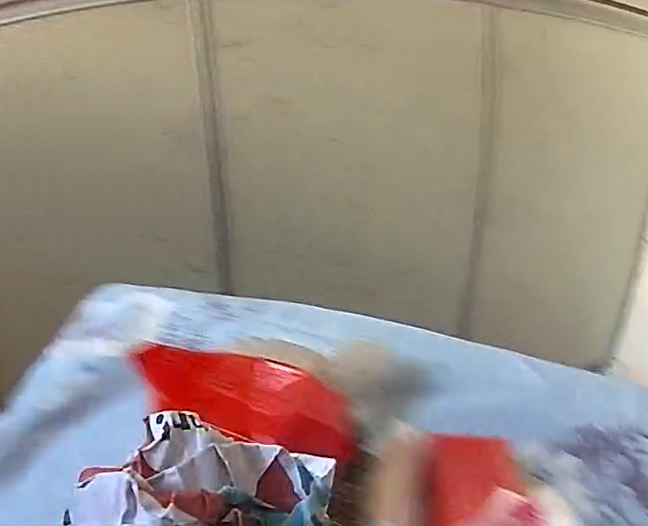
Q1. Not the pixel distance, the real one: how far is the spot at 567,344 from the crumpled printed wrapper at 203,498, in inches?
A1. 42.2 in

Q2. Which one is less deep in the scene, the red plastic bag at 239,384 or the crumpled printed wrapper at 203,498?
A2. the crumpled printed wrapper

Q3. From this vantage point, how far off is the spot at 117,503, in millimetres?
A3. 113 mm

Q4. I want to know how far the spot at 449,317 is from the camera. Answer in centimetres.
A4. 97.0 cm

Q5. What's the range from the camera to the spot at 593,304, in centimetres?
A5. 103.7 cm

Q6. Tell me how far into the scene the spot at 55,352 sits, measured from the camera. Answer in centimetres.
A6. 35.9 cm

